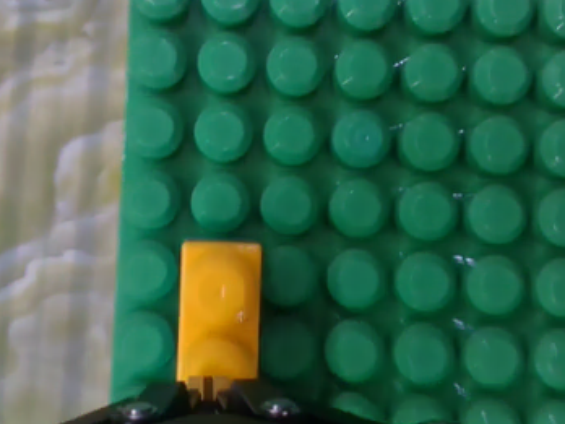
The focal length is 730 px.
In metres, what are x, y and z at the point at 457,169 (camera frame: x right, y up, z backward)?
(0.080, 0.020, -0.347)

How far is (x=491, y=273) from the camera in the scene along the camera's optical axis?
342mm

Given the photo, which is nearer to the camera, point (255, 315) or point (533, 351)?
point (255, 315)

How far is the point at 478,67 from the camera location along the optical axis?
34.1 centimetres

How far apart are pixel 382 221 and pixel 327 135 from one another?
0.05 metres

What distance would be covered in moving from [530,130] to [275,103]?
119 millimetres

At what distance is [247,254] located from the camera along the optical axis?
10.99 inches

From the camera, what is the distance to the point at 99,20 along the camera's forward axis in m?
0.38

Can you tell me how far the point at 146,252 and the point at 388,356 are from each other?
4.68 inches

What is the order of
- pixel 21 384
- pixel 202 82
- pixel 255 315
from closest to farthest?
1. pixel 255 315
2. pixel 202 82
3. pixel 21 384

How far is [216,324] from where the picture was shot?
0.27 m

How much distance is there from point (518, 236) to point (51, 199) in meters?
0.23

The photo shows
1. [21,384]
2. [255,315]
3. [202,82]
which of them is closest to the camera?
[255,315]

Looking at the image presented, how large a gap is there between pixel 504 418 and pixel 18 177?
262 mm

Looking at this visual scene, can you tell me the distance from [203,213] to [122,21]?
0.13m

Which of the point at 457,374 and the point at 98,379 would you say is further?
the point at 98,379

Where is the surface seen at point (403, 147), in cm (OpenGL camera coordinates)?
(5.5, 3.0, -33.7)

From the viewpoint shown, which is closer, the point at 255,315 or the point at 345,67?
the point at 255,315

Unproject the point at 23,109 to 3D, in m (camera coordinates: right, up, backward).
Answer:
(-0.136, 0.054, -0.375)

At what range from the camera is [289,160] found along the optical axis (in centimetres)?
33.0

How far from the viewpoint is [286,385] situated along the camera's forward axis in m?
0.34

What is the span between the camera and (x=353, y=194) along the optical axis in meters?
0.33

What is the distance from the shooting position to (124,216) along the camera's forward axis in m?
0.33
